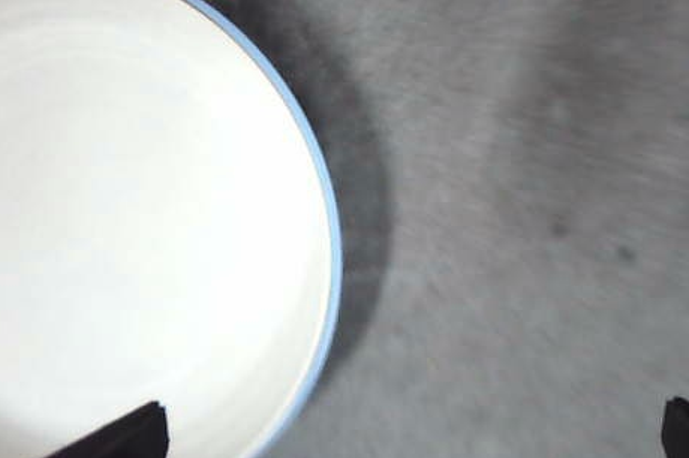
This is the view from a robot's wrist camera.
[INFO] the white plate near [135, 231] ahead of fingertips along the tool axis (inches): 5.4
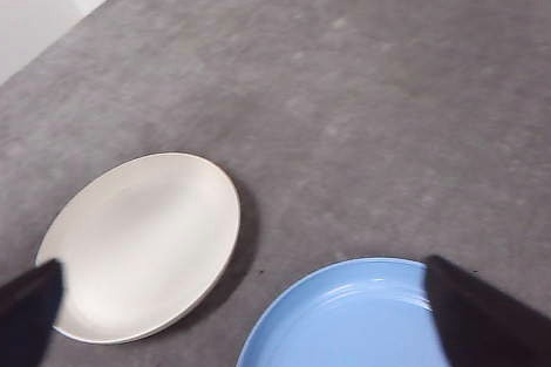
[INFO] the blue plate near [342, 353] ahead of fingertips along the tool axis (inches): 7.7
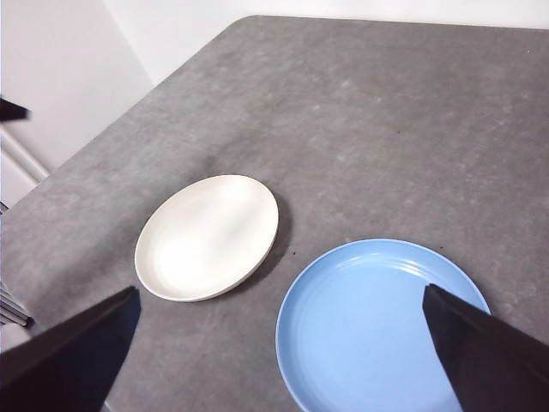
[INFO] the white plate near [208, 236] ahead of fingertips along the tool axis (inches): 14.8
